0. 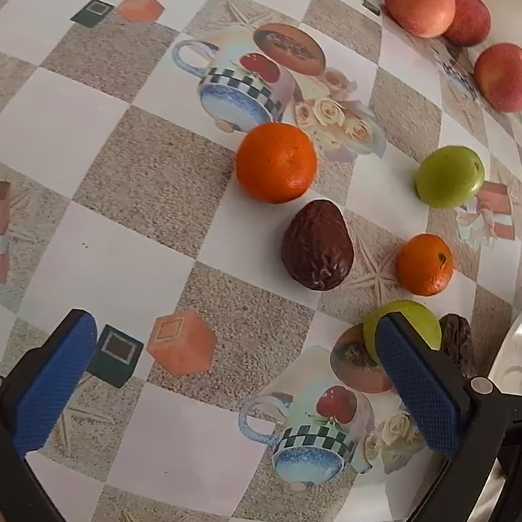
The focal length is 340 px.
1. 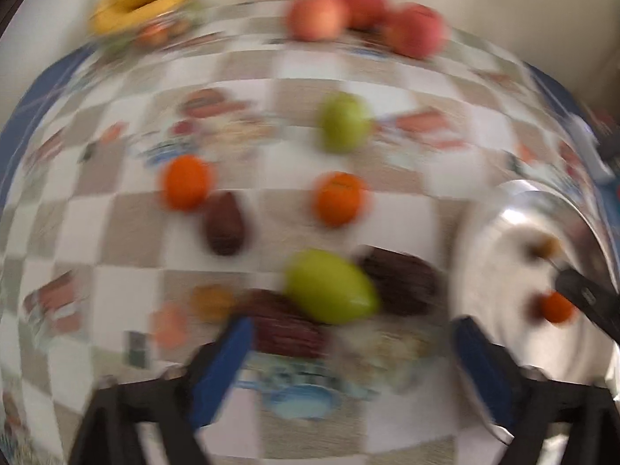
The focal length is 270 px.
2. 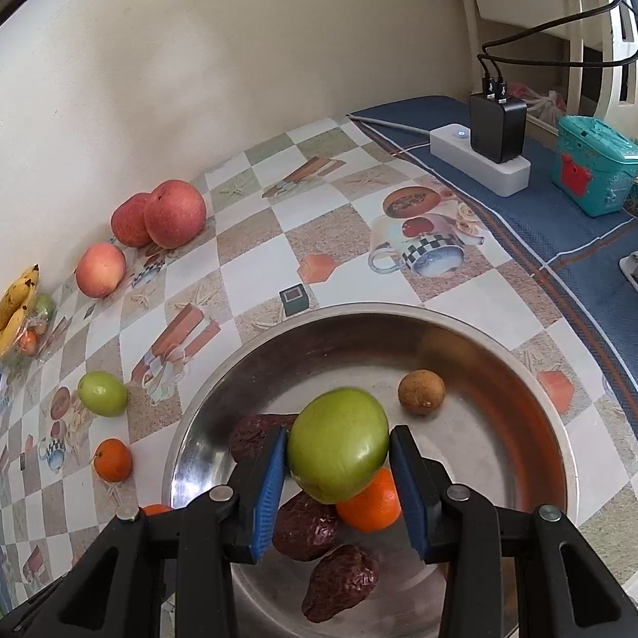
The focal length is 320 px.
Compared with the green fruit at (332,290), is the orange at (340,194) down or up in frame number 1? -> up
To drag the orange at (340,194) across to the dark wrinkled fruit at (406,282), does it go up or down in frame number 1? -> down
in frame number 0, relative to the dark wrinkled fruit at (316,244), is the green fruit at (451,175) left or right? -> right
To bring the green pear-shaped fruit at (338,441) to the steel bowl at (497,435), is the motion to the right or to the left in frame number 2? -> right
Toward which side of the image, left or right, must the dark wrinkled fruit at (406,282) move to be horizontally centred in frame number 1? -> left
